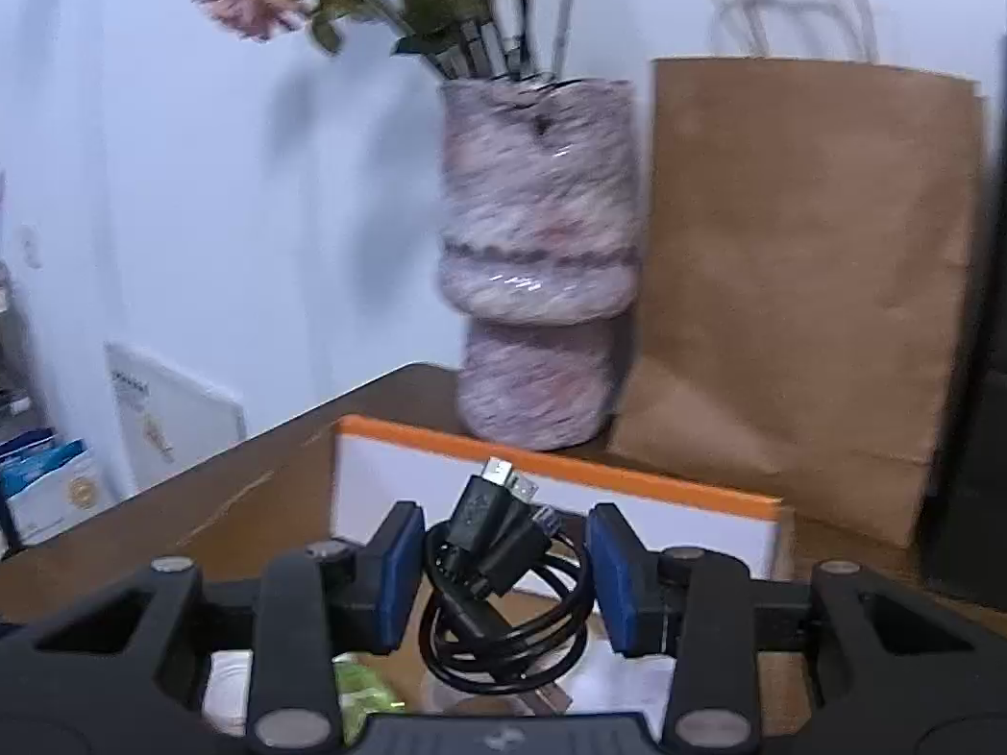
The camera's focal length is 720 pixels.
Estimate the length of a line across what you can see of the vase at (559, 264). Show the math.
Physical size ≈ 12.6 cm
Opposite edges: (440, 264), (636, 264)
Apparent size = 636 − 440 = 196 px
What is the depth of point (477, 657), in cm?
12.0
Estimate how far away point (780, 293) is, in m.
0.396
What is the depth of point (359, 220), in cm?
67.9
